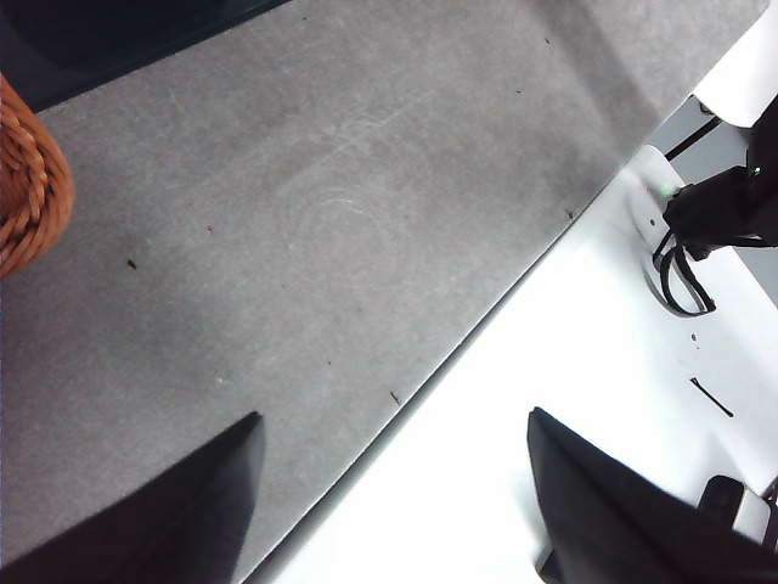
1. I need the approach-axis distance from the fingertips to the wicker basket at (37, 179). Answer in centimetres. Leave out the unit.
10.4
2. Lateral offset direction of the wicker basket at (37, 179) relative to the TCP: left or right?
left
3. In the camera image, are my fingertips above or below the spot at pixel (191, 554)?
above
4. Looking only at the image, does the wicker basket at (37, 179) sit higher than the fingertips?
yes
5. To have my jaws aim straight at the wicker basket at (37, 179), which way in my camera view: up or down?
up
